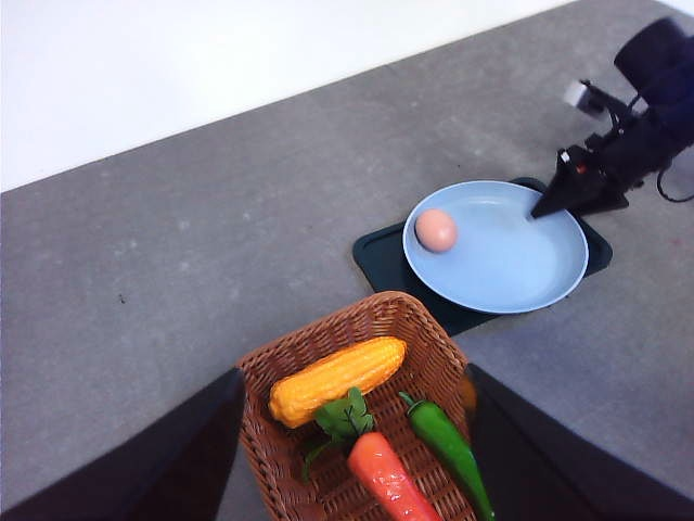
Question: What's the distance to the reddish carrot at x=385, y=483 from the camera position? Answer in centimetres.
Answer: About 38.8 cm

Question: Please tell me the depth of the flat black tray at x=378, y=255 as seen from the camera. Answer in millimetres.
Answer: About 596 mm

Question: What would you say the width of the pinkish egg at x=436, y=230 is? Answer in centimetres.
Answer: About 4.7 cm

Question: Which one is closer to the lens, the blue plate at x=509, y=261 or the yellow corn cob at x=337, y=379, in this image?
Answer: The yellow corn cob

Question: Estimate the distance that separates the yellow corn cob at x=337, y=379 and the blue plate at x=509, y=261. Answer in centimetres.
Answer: About 26.4 cm

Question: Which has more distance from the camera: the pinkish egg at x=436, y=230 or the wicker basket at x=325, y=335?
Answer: The pinkish egg

